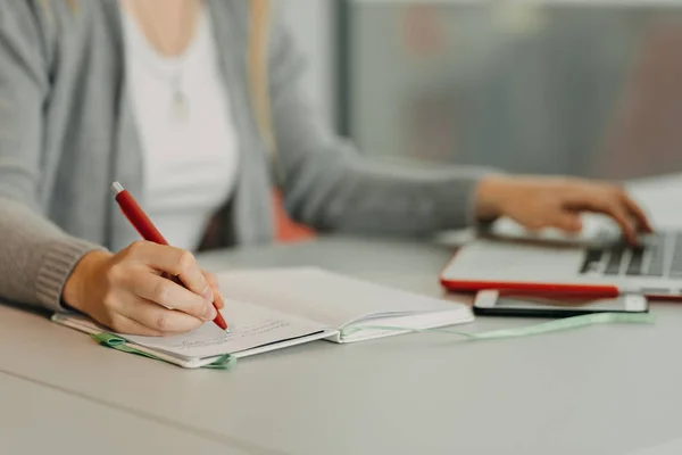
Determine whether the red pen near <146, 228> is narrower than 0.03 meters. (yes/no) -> yes
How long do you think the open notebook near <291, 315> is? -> 0.29 meters
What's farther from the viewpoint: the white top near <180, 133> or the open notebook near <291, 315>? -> the white top
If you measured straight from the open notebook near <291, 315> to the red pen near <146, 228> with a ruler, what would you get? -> 0.12 meters
